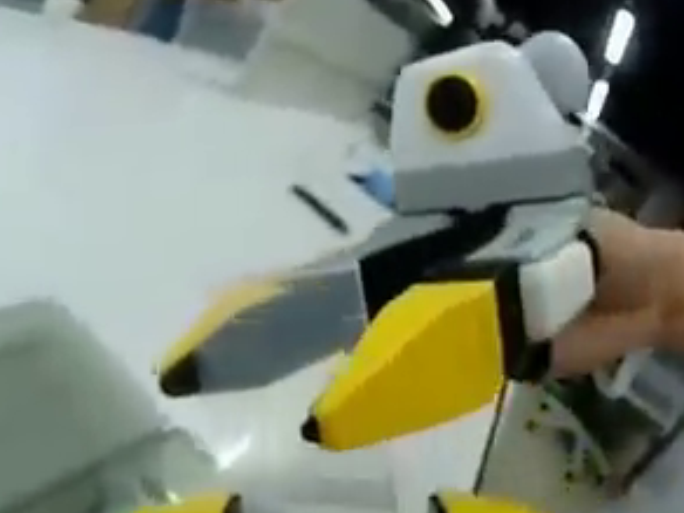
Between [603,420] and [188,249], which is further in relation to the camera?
[603,420]

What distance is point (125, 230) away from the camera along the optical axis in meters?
0.441

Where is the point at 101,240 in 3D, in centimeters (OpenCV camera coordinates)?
(-21.2, -1.7, 40.6)

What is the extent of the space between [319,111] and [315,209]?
82.6cm

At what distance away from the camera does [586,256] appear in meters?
0.139

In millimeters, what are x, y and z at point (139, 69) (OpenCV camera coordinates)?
(-407, -385, 903)

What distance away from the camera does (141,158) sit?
0.582 meters

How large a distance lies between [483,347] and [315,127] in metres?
1.258

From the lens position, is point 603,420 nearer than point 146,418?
No

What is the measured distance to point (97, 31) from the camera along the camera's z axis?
0.973m

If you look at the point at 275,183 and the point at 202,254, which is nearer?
the point at 202,254

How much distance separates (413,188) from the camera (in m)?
0.208

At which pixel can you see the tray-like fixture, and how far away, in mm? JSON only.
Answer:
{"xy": [3, 429], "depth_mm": 205}

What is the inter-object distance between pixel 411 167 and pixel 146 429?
195 millimetres

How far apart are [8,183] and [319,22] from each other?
3.318 feet

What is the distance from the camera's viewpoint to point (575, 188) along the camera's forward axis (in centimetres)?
17.9

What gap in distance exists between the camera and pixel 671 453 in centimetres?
214.0

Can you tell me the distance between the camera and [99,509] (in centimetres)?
21.4
